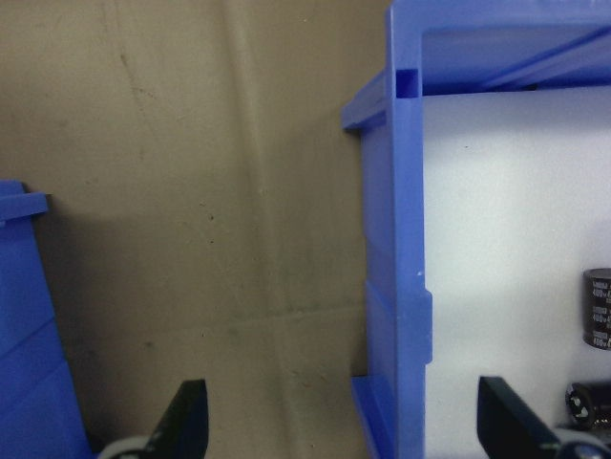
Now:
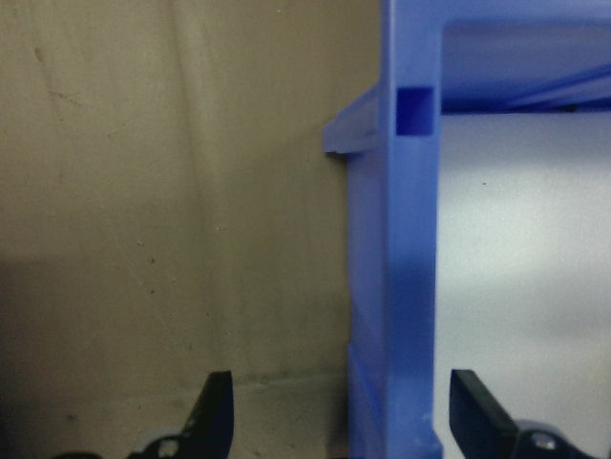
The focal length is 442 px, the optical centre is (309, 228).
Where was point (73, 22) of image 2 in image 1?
[150, 34]
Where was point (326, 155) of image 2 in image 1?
[345, 131]
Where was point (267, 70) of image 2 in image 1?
[298, 66]
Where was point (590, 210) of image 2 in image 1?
[552, 167]
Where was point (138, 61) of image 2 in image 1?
[199, 63]
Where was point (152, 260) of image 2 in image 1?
[211, 217]
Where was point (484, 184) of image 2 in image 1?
[468, 148]
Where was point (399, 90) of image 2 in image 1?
[397, 71]
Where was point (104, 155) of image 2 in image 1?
[174, 135]
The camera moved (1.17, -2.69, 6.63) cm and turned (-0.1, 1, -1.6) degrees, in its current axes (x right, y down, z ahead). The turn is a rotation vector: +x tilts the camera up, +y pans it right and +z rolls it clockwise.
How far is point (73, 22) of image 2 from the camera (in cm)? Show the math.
In image 1: (150, 34)
Lens distortion: small
With the camera's turn undone = (150, 34) rotated by (0.1, -1, 1.6) degrees = (147, 27)
Shift in x = 147 - 73 = 74 px
Pixels from centre = 147 - 309 = -162 px
Depth = (focal length × move right - pixels from centre × move ahead) / shift = (442 × 1.17 - (-162) × 6.63) / 74 = (517.14 - (-1074.06)) / 74 = 1591.2 / 74 = 21.5 cm
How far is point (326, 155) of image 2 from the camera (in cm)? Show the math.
In image 1: (345, 131)
Lens distortion: small
With the camera's turn undone = (345, 131) rotated by (0.1, -1, 1.6) degrees = (340, 131)
Shift in y = 131 - 155 = -24 px
Pixels from centre = 131 - 228 = -97 px
Depth = (focal length × move down - pixels from centre × move ahead) / shift = (442 × (-2.69) - (-97) × 6.63) / (-24) = (-1188.98 - (-643.11)) / (-24) = -545.87 / (-24) = 22.7 cm
